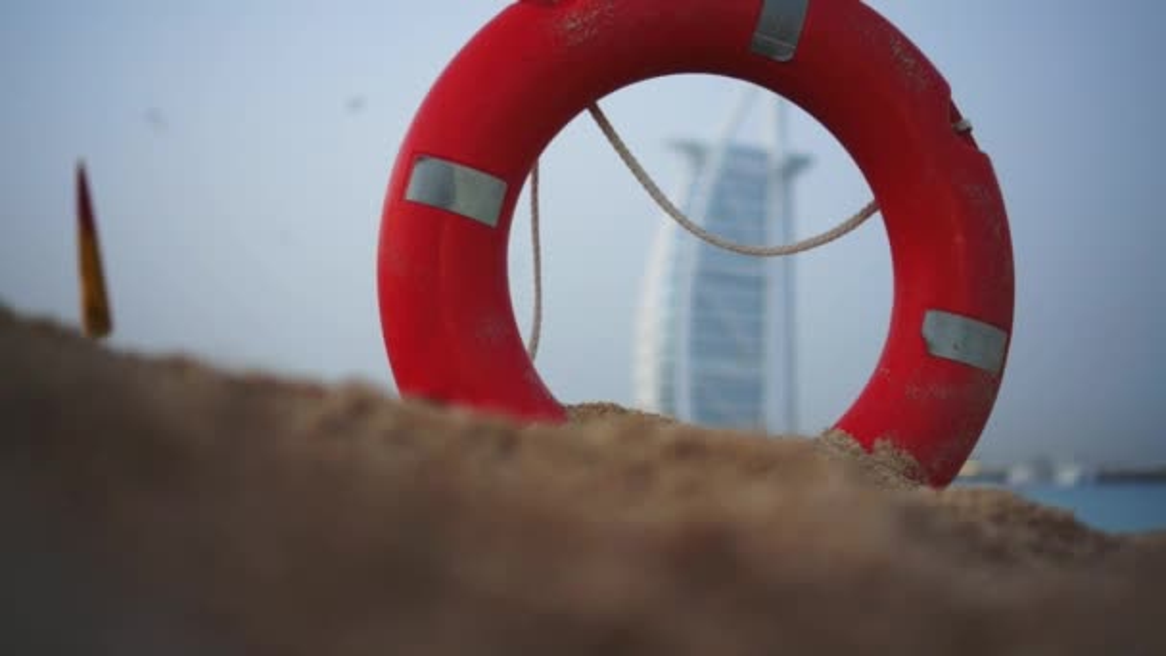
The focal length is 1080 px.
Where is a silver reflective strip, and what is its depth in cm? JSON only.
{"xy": [457, 188], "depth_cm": 123.0}
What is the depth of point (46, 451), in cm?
59.3
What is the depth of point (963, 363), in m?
1.289
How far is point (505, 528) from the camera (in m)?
0.595
